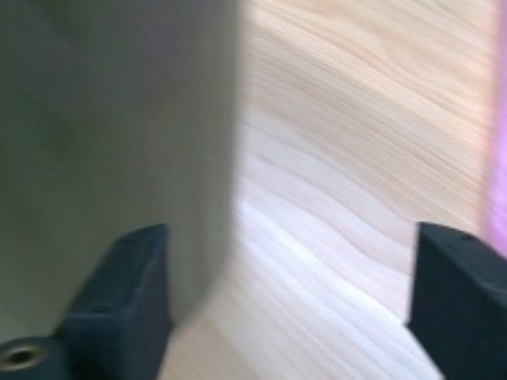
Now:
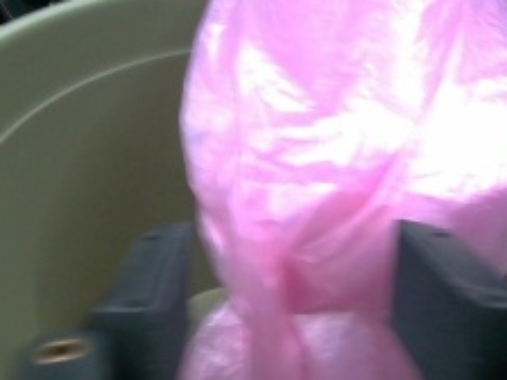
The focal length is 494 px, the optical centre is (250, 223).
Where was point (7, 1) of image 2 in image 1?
out of view
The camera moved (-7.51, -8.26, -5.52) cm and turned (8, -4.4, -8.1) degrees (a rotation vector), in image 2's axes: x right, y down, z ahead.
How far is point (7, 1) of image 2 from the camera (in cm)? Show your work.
Match in image 1: out of view, so can't triangulate
Estimated depth ≈ 27.4 cm
